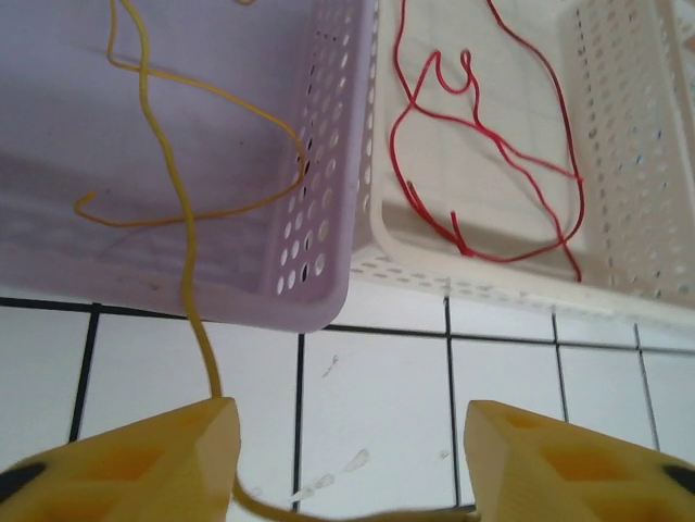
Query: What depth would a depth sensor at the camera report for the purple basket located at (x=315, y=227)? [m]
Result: 0.186m
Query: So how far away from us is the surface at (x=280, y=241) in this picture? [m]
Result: 0.226m
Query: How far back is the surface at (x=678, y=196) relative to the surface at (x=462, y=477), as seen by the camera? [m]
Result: 0.047m
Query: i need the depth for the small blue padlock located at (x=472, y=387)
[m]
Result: I don't see any small blue padlock in this image.
